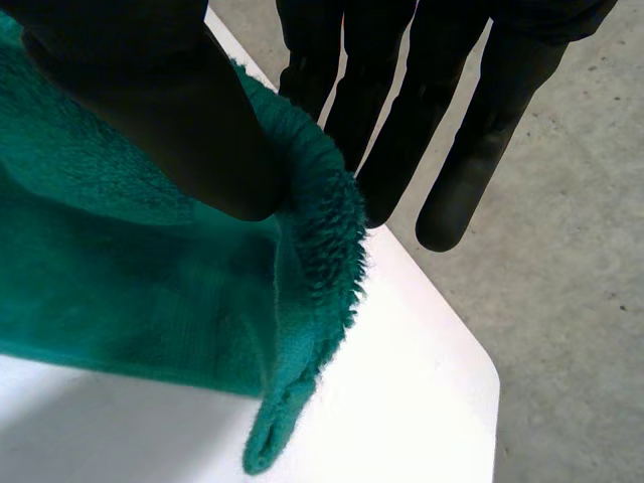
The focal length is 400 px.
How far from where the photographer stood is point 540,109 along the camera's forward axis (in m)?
0.560

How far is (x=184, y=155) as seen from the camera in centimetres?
6.7

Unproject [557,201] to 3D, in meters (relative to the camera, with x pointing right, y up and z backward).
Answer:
(0.352, 0.054, -0.579)

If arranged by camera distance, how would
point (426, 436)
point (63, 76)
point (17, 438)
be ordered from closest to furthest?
point (63, 76) < point (17, 438) < point (426, 436)

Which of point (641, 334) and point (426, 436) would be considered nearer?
point (426, 436)

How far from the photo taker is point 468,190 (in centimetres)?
11.9

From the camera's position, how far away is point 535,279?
61.8 centimetres

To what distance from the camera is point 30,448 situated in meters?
0.196

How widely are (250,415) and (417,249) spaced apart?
47.4cm

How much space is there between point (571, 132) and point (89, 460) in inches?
25.35

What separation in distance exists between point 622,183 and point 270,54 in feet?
1.969

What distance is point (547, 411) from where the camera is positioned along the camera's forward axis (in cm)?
65.9

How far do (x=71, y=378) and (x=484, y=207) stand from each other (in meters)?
0.585

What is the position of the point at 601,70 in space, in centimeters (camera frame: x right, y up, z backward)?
(37.4, 22.2, -52.0)

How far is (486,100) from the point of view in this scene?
11.4 centimetres

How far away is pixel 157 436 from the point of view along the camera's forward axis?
23.8 centimetres

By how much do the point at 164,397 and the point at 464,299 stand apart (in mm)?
548

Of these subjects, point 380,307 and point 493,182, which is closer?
point 380,307

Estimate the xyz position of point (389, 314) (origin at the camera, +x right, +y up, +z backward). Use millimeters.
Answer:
(93, -100, -519)

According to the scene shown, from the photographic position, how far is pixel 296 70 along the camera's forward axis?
0.430ft

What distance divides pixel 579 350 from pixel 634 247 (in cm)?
17.9

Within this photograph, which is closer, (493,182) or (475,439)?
(475,439)

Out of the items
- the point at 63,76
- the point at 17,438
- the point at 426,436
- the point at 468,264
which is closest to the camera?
the point at 63,76
